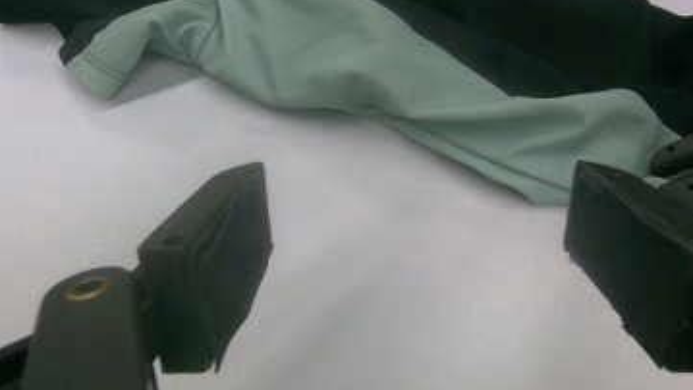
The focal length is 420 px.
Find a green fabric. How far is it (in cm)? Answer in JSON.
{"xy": [354, 55], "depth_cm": 19.2}
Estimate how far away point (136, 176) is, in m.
0.178
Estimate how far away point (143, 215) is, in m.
0.167
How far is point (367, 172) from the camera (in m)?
0.194
